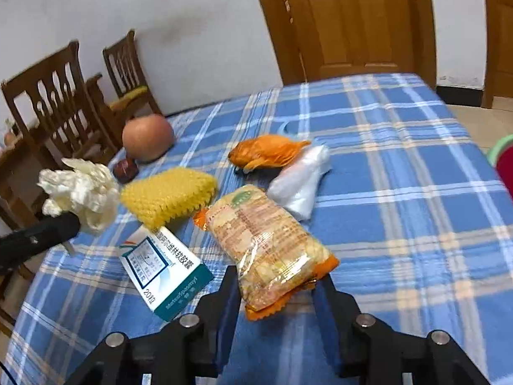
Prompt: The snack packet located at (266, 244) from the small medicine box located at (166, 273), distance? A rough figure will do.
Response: It comes to 0.09m.

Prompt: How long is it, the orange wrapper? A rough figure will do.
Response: I'd put the orange wrapper at 0.07m.

